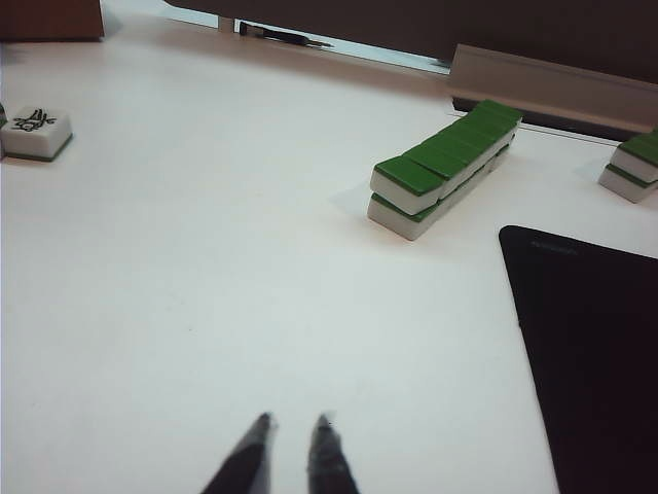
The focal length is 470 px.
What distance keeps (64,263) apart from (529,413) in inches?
10.88

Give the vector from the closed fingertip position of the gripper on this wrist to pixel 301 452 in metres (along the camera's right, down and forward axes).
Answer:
(-0.007, 0.055, 0.117)

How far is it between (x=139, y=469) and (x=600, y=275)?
0.333m

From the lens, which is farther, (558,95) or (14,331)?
(558,95)

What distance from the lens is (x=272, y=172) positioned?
1.305 ft

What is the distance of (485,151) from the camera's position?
0.403m

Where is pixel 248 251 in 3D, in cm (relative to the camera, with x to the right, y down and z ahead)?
(-6.0, 0.2, 31.3)

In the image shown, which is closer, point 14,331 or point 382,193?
point 14,331

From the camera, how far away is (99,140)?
1.275ft

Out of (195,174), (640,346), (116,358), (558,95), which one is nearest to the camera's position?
(116,358)

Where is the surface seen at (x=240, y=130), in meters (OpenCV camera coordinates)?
(-0.094, -0.113, 0.447)

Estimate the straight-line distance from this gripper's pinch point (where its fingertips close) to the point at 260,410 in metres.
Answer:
0.139

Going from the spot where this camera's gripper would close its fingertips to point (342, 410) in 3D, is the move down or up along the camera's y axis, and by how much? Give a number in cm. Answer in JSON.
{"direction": "down", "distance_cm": 4.3}

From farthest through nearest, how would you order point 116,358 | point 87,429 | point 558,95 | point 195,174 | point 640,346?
point 558,95 → point 195,174 → point 640,346 → point 116,358 → point 87,429

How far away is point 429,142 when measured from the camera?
395mm

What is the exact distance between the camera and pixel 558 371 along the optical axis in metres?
0.274

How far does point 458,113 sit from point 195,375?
0.468 m

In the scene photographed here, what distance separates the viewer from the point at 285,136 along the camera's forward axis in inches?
17.88

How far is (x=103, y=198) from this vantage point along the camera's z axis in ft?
1.083

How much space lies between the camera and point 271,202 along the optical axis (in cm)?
36.3

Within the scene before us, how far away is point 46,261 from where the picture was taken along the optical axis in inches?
10.82

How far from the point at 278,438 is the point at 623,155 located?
1.446ft

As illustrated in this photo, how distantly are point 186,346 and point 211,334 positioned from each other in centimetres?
1.4

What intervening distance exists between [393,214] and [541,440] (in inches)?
7.04

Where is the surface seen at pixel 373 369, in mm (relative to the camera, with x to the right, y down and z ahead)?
(20, 66, 255)

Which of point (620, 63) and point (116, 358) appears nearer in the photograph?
point (116, 358)

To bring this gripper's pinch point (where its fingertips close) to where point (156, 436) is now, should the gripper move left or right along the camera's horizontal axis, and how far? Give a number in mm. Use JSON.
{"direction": "left", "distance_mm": 70}
